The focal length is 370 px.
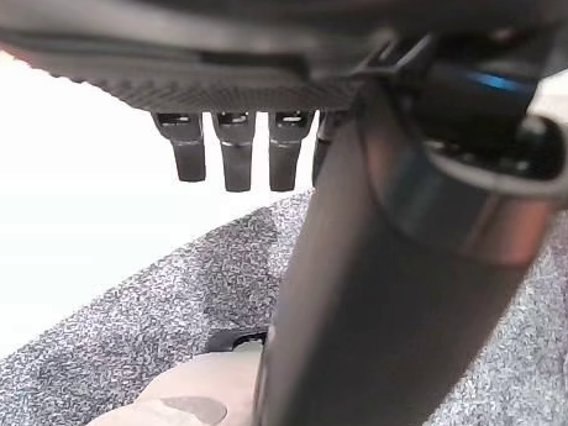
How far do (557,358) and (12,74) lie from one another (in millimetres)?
899

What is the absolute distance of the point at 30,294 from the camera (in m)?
0.479

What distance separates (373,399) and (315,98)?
0.062 metres

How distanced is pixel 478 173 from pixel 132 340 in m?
0.509

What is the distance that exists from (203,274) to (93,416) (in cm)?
21.0

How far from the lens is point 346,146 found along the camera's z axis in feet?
0.233

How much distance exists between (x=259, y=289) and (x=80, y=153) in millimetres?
323

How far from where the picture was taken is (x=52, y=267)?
0.489 m

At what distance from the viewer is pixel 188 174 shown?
0.163 metres

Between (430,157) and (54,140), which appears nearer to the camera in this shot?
(430,157)

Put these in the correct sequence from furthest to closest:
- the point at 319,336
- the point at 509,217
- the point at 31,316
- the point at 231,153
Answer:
the point at 31,316 → the point at 231,153 → the point at 319,336 → the point at 509,217

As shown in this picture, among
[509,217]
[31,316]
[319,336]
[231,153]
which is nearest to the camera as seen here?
[509,217]

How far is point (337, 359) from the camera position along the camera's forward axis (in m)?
0.076

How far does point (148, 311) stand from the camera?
0.488m

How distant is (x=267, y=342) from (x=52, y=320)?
0.482 metres

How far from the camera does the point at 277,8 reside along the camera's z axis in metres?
0.052

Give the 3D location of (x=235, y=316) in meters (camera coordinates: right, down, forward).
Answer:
(-0.065, 0.137, 0.496)

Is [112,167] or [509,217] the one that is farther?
[112,167]

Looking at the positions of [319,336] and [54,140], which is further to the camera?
[54,140]

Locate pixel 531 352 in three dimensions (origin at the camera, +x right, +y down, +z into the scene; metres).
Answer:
(0.338, 0.190, 0.534)

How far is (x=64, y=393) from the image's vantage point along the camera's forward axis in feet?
1.493

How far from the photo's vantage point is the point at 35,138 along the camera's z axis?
528 mm

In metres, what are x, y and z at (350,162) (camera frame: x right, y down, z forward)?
(0.012, -0.009, 0.068)
